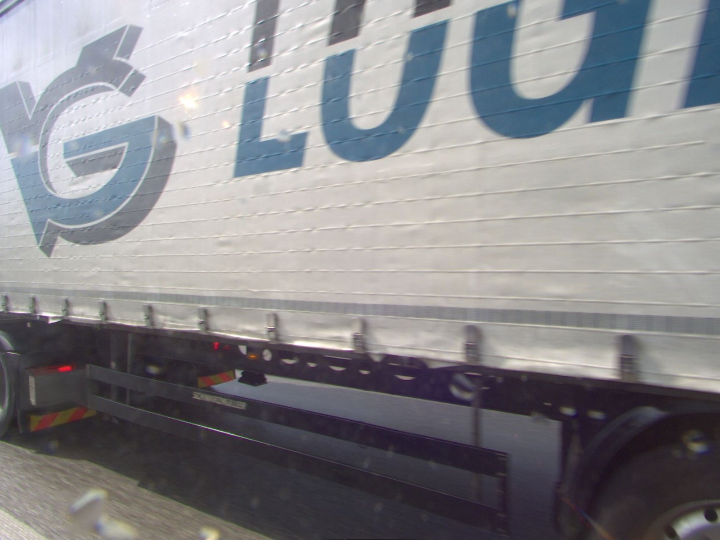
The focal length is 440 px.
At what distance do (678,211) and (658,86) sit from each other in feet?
1.36

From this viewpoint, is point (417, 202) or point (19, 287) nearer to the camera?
point (417, 202)

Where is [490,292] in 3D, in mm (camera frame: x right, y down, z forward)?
(528, 88, 1771)

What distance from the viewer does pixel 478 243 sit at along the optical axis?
178 cm

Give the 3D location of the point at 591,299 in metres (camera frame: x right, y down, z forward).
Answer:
(0.80, 0.10, 1.51)

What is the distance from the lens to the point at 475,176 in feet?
5.95

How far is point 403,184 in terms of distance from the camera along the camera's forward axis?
78.5 inches

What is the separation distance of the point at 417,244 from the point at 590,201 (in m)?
0.70

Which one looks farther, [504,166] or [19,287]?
[19,287]

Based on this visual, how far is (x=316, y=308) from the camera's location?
2.10 metres

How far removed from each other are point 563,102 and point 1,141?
16.0 feet

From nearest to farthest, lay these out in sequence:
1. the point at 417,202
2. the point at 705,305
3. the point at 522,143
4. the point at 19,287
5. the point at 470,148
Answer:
1. the point at 705,305
2. the point at 522,143
3. the point at 470,148
4. the point at 417,202
5. the point at 19,287

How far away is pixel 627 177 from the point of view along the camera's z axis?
1.44 meters

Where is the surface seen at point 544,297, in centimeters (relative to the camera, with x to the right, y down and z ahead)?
(67, 10, 158)

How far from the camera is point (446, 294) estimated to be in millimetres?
1760

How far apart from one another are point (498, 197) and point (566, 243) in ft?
1.14

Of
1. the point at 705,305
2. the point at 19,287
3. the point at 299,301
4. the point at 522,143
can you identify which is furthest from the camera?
the point at 19,287

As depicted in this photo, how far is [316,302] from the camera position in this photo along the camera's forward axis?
83.4 inches

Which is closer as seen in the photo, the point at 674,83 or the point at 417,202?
the point at 674,83

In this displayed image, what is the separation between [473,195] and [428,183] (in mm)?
217

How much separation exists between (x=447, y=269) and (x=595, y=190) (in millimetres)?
597

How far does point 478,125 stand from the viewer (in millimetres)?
1791

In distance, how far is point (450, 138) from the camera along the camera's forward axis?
1.86 metres
